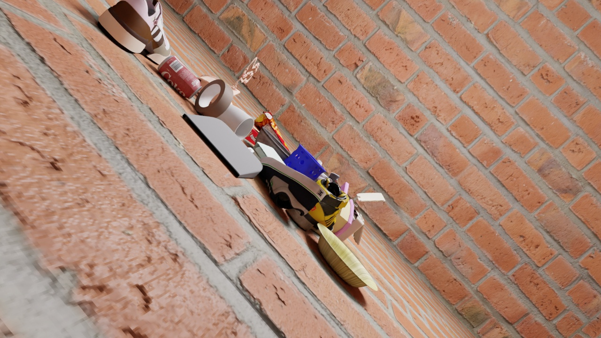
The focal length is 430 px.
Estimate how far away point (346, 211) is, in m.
1.22
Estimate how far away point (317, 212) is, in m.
0.99
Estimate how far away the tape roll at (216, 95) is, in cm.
100.7
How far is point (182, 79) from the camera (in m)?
0.96
